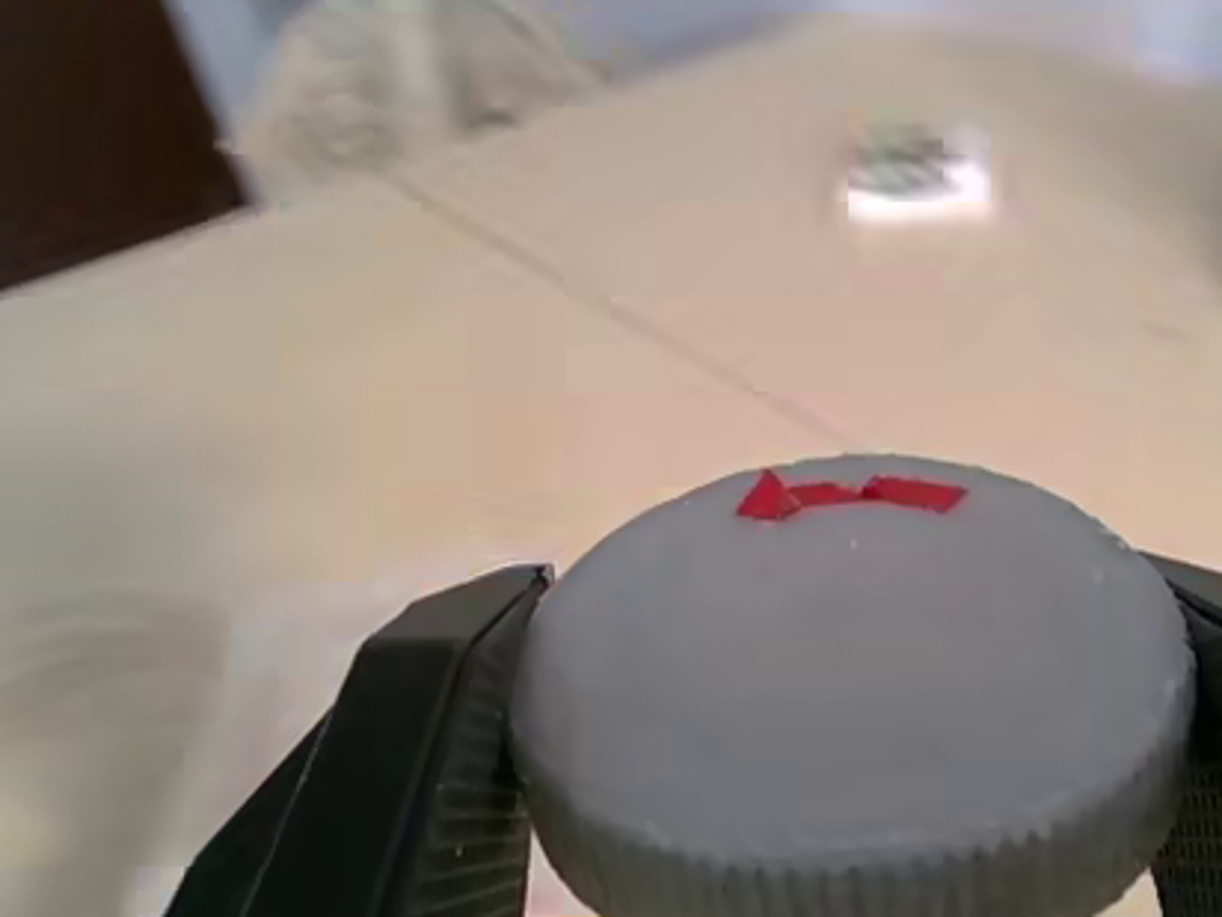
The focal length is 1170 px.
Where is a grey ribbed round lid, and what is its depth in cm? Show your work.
Pixel: (849, 734)
Edge pixels: (514, 719), (1187, 719)
Size in the image = 1187 - 514 = 673 px
True size ≈ 4.5 cm
Depth = focal length · true size / size in the image = 1170 · 4.5 / 673 = 7.8 cm
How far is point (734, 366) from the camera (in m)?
0.50
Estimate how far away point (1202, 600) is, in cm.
8.3
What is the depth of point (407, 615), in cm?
8.6
